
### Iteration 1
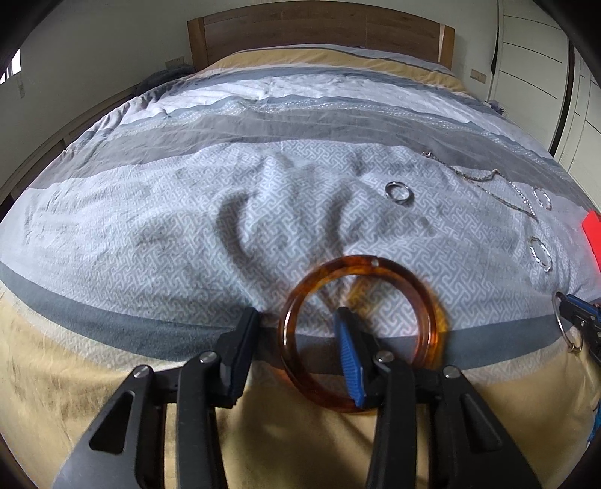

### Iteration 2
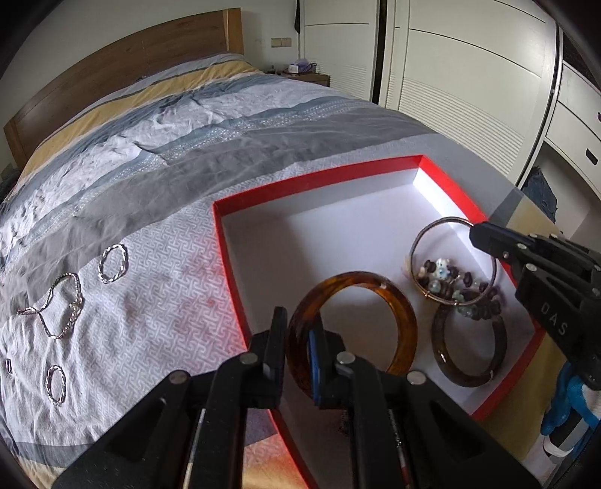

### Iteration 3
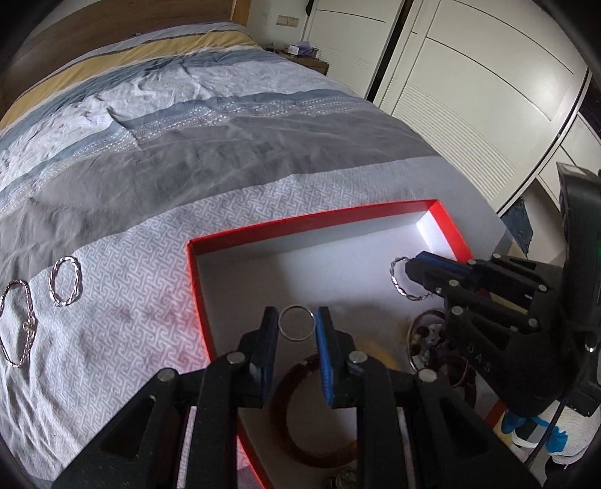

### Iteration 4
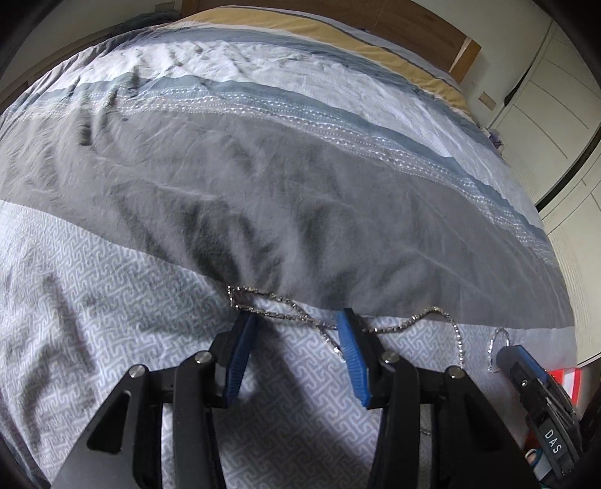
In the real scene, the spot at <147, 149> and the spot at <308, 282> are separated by 15cm, point to point.
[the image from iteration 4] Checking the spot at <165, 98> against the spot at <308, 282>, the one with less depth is the spot at <308, 282>.
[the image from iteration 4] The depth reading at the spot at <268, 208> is 13cm.
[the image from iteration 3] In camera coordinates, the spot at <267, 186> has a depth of 19cm.
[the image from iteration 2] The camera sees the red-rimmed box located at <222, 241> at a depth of 14cm.
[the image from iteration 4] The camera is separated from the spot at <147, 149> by 13cm.
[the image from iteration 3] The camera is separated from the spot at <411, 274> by 16cm.
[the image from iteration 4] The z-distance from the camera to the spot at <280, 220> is 13cm.
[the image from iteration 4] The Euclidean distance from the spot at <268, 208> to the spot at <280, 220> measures 1cm.
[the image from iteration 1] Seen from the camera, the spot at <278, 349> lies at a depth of 9cm.
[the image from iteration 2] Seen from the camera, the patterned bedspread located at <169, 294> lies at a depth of 15cm.
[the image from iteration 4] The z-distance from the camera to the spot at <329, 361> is 10cm.
